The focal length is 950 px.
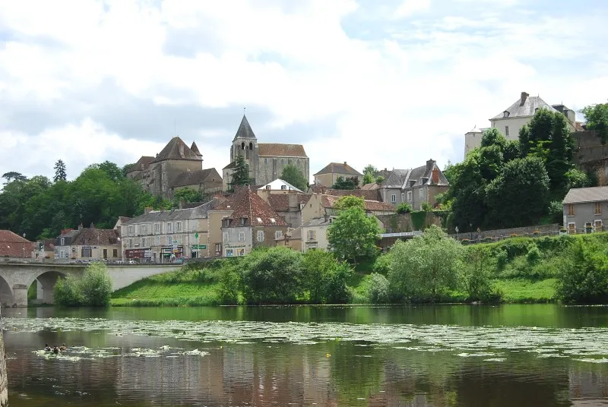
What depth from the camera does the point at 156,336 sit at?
44.9 m

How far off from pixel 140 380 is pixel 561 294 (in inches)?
1459

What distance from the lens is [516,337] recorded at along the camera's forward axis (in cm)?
3709

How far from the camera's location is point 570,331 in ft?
127

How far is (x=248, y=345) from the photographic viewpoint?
3803 cm

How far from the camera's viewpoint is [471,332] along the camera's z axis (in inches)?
1571

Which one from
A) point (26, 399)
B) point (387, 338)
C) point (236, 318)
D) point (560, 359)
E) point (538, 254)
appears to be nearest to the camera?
point (26, 399)

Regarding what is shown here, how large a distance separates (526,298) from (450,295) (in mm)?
5712

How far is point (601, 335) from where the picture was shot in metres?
36.4

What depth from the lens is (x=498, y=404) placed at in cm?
2272

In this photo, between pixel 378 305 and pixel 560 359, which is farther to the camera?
pixel 378 305

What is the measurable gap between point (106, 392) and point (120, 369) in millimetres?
5053

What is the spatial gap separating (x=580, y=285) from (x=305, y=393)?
121 ft

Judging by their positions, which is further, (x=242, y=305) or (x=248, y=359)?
(x=242, y=305)

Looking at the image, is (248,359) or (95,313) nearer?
(248,359)

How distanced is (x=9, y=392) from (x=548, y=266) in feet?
155

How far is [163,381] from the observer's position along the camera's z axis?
91.6ft

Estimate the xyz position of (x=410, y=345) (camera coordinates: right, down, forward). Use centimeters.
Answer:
(399, 532, 3562)

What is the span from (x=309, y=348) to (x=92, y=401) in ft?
41.7

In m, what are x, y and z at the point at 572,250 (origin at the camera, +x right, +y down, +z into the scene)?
(16.82, 2.93, 59.69)

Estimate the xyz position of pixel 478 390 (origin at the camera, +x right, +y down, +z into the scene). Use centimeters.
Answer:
(451, 484, 2466)

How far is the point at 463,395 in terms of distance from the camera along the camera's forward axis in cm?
2395

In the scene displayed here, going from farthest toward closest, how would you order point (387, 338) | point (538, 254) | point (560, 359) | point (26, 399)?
point (538, 254) → point (387, 338) → point (560, 359) → point (26, 399)
